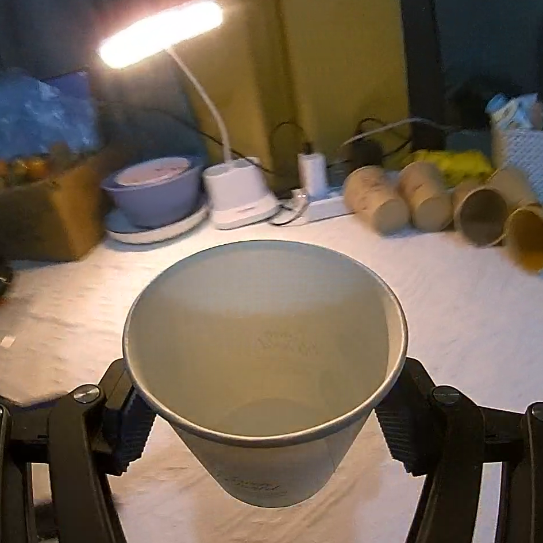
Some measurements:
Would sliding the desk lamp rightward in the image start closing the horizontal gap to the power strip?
yes

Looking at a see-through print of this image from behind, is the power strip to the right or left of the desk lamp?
left

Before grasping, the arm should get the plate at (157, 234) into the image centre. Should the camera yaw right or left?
left

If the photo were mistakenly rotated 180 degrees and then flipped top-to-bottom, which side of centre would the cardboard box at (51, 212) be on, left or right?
right

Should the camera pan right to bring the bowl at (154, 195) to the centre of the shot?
no

